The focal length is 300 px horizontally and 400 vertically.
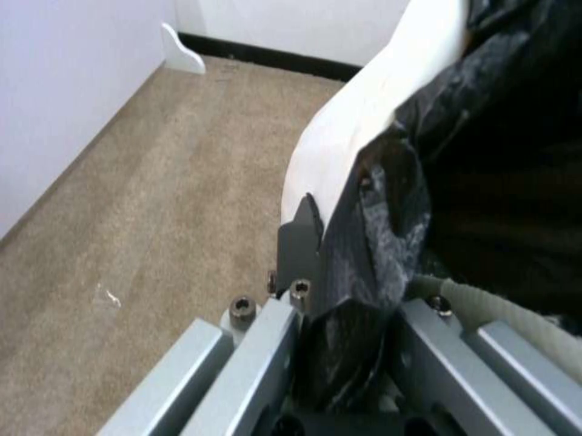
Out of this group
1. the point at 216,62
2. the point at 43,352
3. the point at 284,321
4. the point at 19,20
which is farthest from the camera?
the point at 216,62

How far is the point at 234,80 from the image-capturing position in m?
1.020

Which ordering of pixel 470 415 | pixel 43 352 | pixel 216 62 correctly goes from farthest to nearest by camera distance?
pixel 216 62 > pixel 43 352 > pixel 470 415

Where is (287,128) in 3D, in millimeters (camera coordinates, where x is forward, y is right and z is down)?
(886, -9, -198)

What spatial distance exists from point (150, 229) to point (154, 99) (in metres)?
0.426

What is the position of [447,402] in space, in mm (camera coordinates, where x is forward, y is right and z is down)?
(82, 44, 39)

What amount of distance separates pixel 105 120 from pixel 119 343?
1.597 ft

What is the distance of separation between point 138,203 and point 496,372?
696 mm

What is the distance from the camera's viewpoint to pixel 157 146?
774 mm

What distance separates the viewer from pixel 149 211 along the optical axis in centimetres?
64.7

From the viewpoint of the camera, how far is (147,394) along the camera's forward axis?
0.244 feet

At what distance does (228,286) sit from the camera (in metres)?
0.556

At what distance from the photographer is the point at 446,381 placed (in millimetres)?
82

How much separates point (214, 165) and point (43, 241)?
1.193ft

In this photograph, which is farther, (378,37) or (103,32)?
(378,37)

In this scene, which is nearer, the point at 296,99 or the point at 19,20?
the point at 19,20

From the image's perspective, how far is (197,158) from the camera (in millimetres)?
761

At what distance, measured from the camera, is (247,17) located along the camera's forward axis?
1032 millimetres

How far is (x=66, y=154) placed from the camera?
2.145 feet

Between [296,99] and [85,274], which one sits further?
[296,99]

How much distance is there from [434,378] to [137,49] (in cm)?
99.9

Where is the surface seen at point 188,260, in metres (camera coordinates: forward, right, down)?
(0.584, -0.200, 0.064)

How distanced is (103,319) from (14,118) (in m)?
0.322
